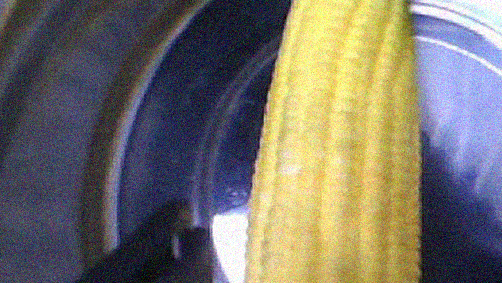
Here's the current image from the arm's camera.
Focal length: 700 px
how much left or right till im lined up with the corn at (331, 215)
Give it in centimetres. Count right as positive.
-0.9
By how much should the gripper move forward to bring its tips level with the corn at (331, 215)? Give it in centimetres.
3.7
